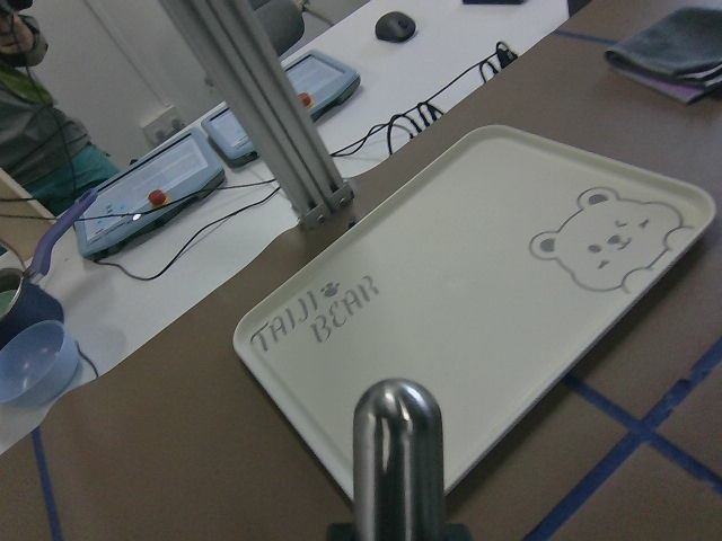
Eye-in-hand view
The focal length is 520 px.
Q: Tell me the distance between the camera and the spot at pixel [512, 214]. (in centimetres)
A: Around 50.1 cm.
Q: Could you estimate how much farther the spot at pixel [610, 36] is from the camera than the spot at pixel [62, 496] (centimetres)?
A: It's 17.2 cm deeper.
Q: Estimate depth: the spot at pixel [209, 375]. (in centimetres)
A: Roughly 50.5 cm.
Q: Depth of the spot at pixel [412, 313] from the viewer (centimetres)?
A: Maybe 46.5 cm.
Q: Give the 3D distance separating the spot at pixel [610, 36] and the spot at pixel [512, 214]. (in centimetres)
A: Around 32.0 cm.
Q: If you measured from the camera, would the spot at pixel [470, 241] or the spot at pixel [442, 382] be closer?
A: That's the spot at pixel [442, 382].
